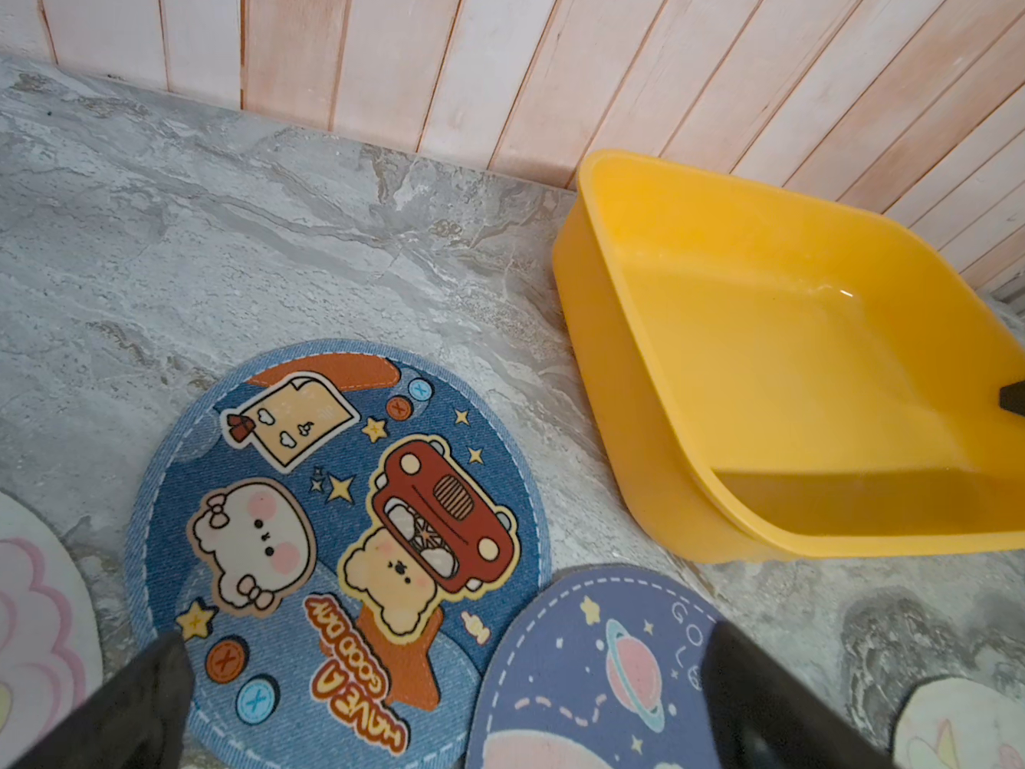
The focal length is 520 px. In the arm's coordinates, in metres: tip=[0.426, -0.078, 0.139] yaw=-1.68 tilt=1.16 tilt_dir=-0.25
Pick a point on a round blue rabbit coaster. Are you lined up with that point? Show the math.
Round blue rabbit coaster: pixel (340, 559)
Spot straight below the gripper: (345, 715)
Offset right in the picture ≈ -0.009 m
Offset up in the picture ≈ 0.051 m
Picture right, in the arm's axes = (cos(yaw), sin(yaw)) = (cos(-1.68), sin(-1.68)) = (-0.109, -0.994)
Picture up, in the arm's axes = (-sin(yaw), cos(yaw)) = (0.994, -0.109)
Move = offset right × picture right + offset up × picture up = -0.009 × (-0.109, -0.994) + 0.051 × (0.994, -0.109) = (0.052, 0.003) m
Target = tip + move = (0.426, -0.078) + (0.052, 0.003) = (0.478, -0.075) m
Distance to move = √(0.052² + 0.003²) = 0.052 m
Lined up (within 0.02 m)? 0.052 ≥ 0.02, so no
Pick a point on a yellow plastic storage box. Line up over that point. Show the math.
Yellow plastic storage box: pixel (794, 358)
Spot straight below the gripper: (345, 715)
Offset right in the picture ≈ 0.313 m
Offset up in the picture ≈ 0.216 m
Picture right, in the arm's axes = (cos(yaw), sin(yaw)) = (cos(-1.68), sin(-1.68)) = (-0.109, -0.994)
Picture up, in the arm's axes = (-sin(yaw), cos(yaw)) = (0.994, -0.109)
Move = offset right × picture right + offset up × picture up = 0.313 × (-0.109, -0.994) + 0.216 × (0.994, -0.109) = (0.181, -0.335) m
Target = tip + move = (0.426, -0.078) + (0.181, -0.335) = (0.607, -0.413) m
Distance to move = √(0.181² + (-0.335)²) = 0.381 m
Lined up to begin with (within 0.02 m)? 0.381 ≥ 0.02, so no
